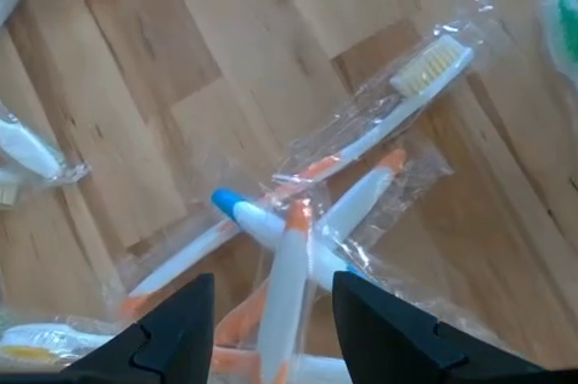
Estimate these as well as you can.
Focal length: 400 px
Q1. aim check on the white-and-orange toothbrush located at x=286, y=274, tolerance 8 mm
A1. No

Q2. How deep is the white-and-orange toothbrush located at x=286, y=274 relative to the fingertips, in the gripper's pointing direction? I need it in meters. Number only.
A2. 0.038

